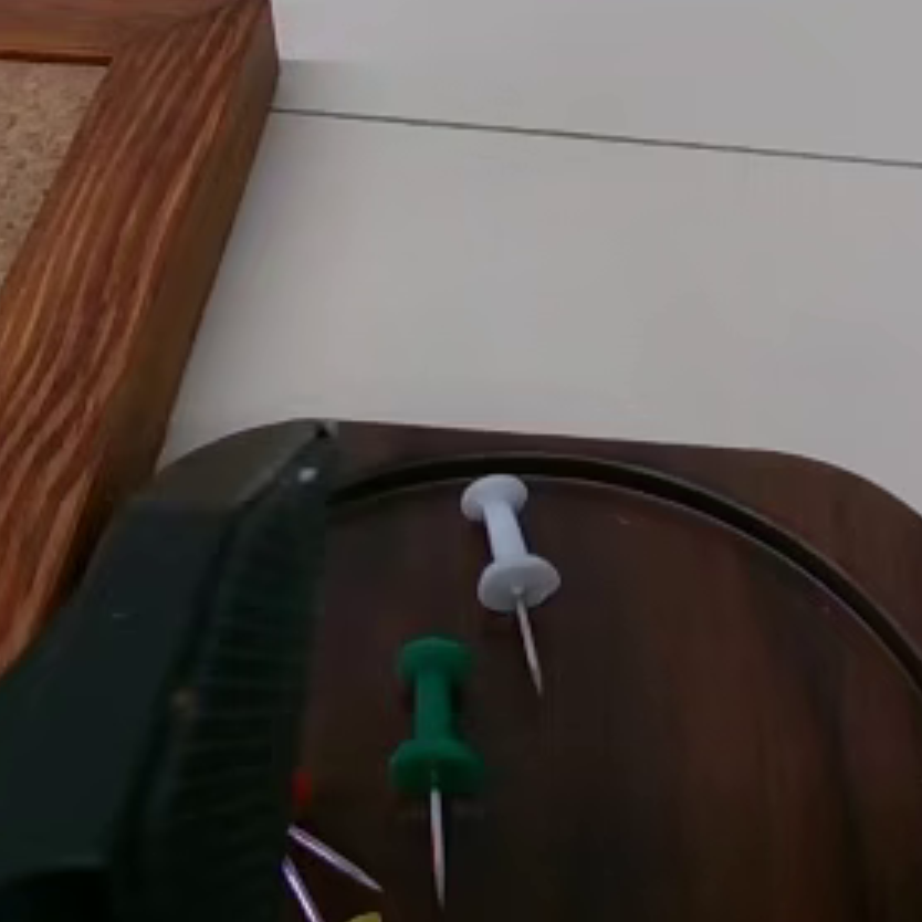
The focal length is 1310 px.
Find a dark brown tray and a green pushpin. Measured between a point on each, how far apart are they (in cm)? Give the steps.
Dark brown tray: pixel (754, 804), depth: about 12.1 cm
Green pushpin: pixel (439, 764), depth: about 12.1 cm
Difference in the image plane: about 3.0 cm
Depth difference = 12.1 - 12.1 = 0.0 cm
Straight-line distance = sqrt(difference in the image plane^2 + depth difference^2) = sqrt(3.0^2 + 0.0^2) = 3.0 cm
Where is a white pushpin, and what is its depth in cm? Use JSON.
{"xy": [519, 582], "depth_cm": 13.2}
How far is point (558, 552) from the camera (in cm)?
13.8
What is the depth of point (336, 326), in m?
0.168
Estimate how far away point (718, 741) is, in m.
0.125
